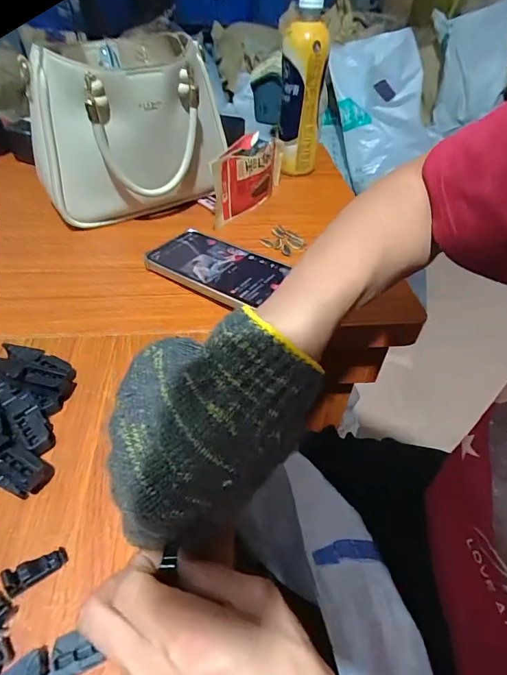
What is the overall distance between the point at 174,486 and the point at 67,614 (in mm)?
115

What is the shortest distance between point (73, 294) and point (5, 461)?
0.197 meters

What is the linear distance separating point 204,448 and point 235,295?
8.83 inches

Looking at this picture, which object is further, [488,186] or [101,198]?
[101,198]

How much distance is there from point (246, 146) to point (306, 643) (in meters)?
0.516

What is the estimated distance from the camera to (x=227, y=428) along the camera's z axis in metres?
0.166

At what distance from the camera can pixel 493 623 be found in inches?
10.44

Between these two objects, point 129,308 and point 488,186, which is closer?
point 488,186

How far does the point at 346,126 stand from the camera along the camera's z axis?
65.10 inches

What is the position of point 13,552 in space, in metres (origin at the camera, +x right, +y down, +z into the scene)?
(-0.138, 0.124, 0.224)

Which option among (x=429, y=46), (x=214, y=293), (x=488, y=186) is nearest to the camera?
(x=488, y=186)

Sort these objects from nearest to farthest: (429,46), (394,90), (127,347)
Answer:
(127,347) < (394,90) < (429,46)

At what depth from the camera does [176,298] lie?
0.393m

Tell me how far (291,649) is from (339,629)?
0.380 feet

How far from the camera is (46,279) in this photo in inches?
15.92

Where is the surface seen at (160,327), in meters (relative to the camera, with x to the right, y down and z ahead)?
(-0.086, -0.009, 0.362)

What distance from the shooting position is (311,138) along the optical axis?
58.5cm

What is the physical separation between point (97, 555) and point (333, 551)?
0.549 feet

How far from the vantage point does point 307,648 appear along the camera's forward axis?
0.551 feet

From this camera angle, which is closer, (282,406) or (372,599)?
(282,406)

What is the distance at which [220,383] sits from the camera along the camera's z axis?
0.176 metres

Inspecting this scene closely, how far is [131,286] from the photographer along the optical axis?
15.98 inches

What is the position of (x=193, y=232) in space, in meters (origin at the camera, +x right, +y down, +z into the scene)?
(-0.070, -0.121, 0.454)
